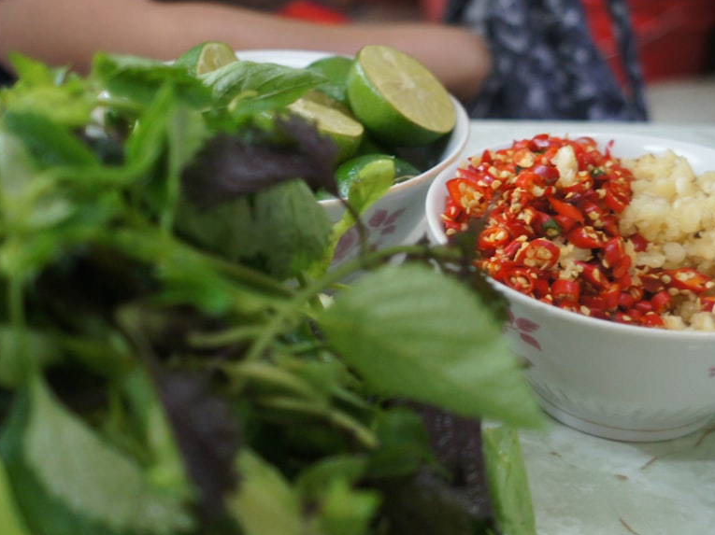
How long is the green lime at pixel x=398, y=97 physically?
4.2 centimeters
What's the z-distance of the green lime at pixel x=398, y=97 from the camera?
37.6 centimeters
